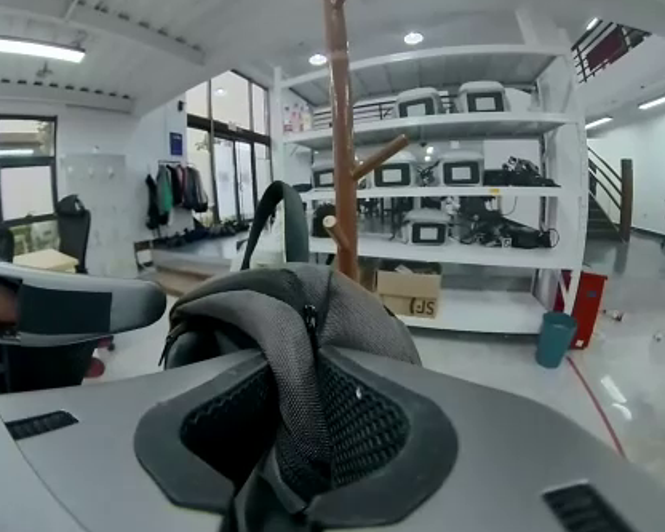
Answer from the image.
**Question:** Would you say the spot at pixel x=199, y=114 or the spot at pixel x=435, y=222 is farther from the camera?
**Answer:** The spot at pixel x=199, y=114.

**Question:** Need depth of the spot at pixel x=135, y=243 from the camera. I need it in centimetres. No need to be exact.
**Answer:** Roughly 300 cm.

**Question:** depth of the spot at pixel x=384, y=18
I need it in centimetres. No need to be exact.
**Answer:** Roughly 154 cm.

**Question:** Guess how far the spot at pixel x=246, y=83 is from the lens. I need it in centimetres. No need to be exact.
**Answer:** Roughly 529 cm.

